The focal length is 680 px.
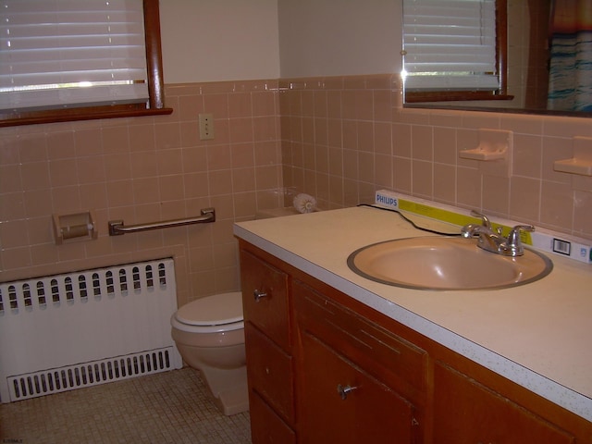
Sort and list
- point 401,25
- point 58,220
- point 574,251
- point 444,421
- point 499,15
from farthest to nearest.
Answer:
1. point 58,220
2. point 401,25
3. point 499,15
4. point 574,251
5. point 444,421

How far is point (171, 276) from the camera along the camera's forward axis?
2.98 meters

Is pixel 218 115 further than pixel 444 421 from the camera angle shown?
Yes

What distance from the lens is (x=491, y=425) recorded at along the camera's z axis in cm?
113

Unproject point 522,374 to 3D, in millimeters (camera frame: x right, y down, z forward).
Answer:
(343, 230, 1033)

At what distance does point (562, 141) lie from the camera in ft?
5.26

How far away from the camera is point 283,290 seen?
1823mm

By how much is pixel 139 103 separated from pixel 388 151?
3.74ft

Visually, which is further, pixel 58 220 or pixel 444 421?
pixel 58 220

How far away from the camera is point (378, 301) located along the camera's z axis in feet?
4.52

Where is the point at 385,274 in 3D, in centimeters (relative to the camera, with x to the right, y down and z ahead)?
(22, 13, 170)

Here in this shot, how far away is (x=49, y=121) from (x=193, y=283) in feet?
3.02

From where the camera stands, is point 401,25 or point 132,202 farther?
point 132,202

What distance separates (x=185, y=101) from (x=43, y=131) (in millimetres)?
580

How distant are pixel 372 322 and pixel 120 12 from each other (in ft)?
6.10

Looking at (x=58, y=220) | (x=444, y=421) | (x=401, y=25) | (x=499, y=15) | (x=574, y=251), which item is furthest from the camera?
(x=58, y=220)

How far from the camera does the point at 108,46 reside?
2717 millimetres

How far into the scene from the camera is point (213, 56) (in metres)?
2.91

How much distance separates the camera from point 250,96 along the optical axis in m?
2.98

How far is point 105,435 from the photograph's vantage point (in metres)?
2.54

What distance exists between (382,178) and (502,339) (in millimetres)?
1251

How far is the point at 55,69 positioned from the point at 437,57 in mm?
1477

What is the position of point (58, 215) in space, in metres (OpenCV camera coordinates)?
(-0.95, -0.02, 2.73)
